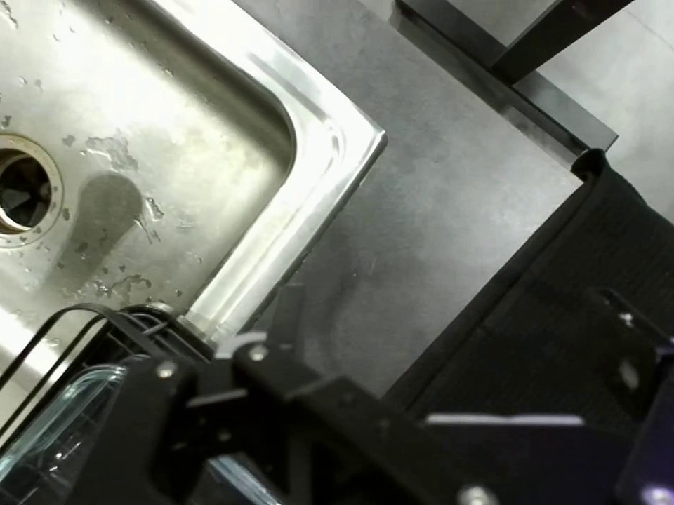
> If I'm looking through this camera, how far away is the black cloth at (532,315) in mm? No need to be exact. Digits only.
382
> In three-dimensional space, how far apart are the black cloth at (532,315) and the steel sink at (182,153) in mm? No need to be exact. Digits only.
361
> What depth does the camera see the grey counter at (421,210) at in mm? No need to be exact. Digits only.
387
> What's the camera's distance to the spot at pixel (336,176) in mm? No need to be exact. Digits only.
384
